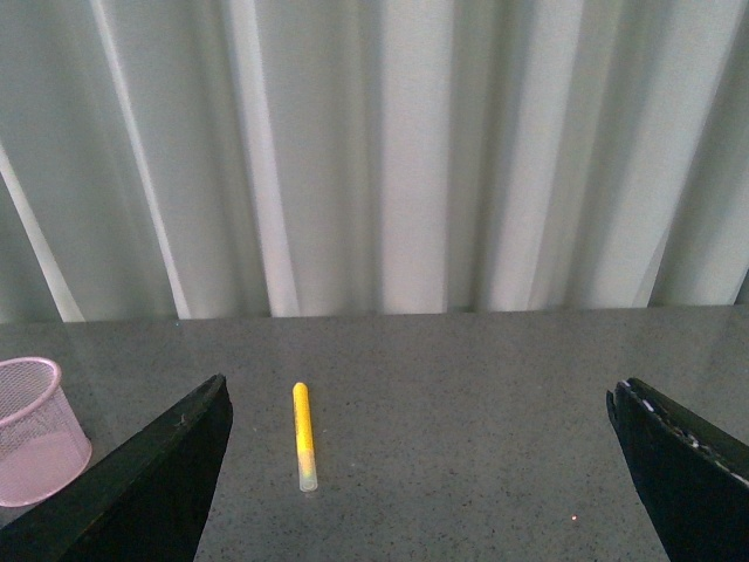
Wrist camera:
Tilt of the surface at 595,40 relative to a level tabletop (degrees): 86
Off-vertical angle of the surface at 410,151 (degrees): 4
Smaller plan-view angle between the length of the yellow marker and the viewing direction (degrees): 11
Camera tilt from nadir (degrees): 63
